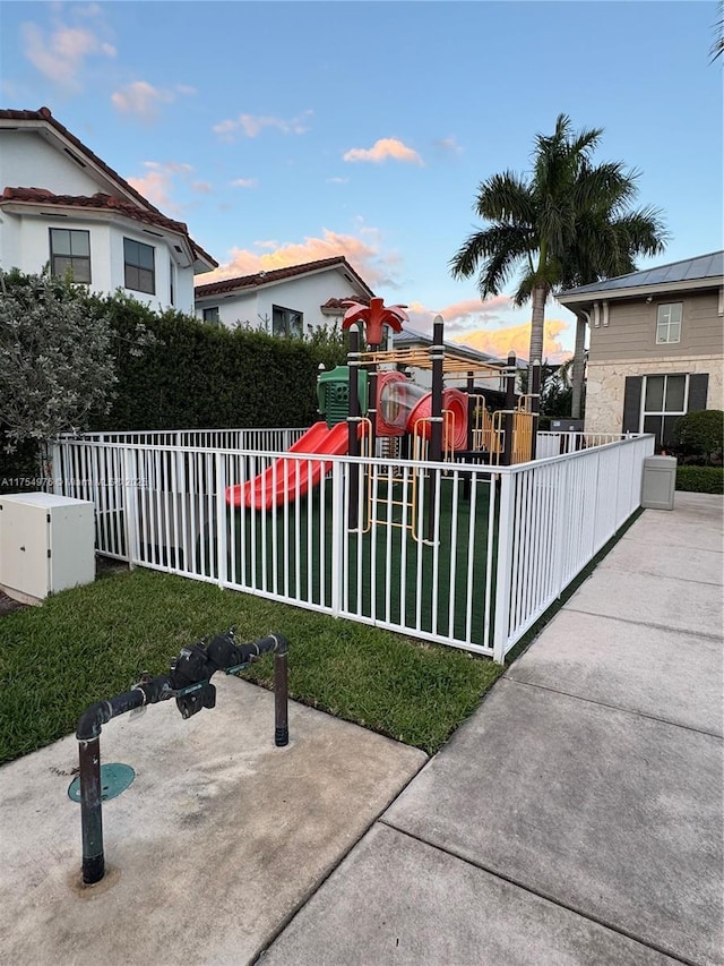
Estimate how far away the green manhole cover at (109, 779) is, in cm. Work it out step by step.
Edge pixels: (67, 794), (135, 773)
Physical size ≈ 29.4 cm
Apparent size = √((135 − 67)² + (794 − 773)²) = 71 px
Focal length ≈ 540 px
Distance = focal length × physical size / apparent size = 540 × 29.4 / 71 = 223.6 cm
